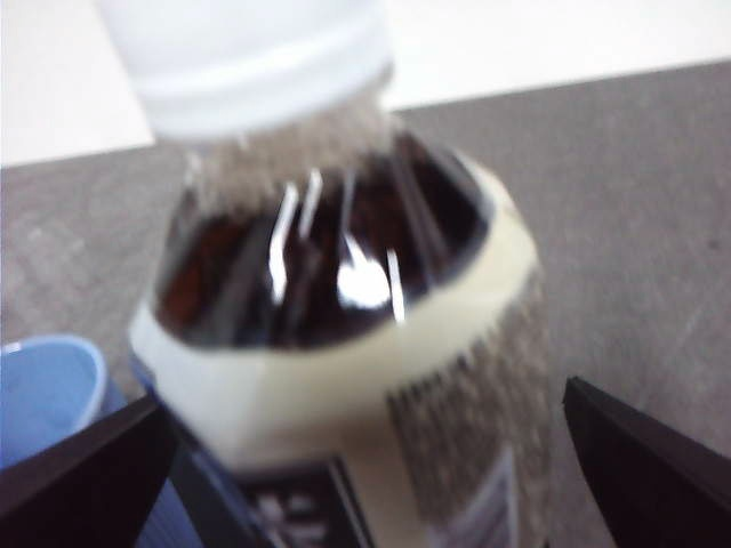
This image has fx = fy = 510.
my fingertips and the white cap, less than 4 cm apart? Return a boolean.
false
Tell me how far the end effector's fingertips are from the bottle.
5.1 cm
